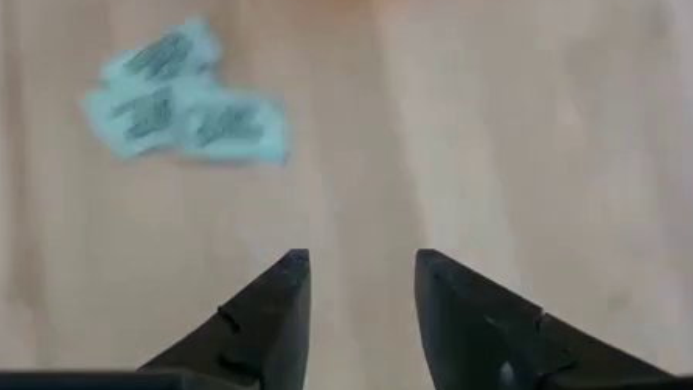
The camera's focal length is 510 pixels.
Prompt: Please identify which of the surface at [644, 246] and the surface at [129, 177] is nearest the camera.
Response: surface at [129, 177]

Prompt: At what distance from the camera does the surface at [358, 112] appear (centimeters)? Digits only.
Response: 26.6

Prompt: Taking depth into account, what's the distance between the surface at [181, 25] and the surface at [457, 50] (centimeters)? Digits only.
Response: 15.1

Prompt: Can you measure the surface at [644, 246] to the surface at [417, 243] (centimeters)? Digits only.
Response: 13.3

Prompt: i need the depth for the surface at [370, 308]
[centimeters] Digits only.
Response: 25.3

